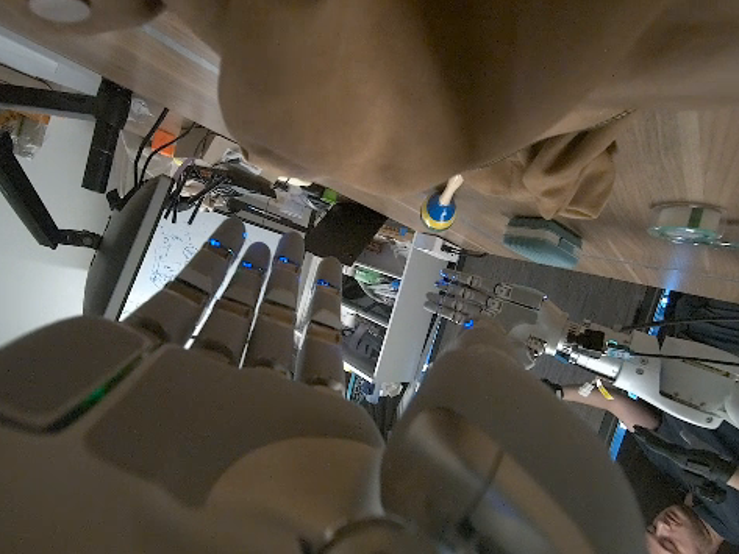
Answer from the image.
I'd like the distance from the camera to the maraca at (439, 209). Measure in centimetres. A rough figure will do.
Looks like 54 centimetres.
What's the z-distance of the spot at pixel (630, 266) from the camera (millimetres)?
Looks like 716 millimetres.
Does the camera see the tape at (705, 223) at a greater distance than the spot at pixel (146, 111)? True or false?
false
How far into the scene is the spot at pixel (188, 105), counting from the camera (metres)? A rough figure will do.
About 0.50 metres.
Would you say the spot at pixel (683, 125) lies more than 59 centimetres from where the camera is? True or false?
false
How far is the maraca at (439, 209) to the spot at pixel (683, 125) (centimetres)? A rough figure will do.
Estimated: 30 centimetres.
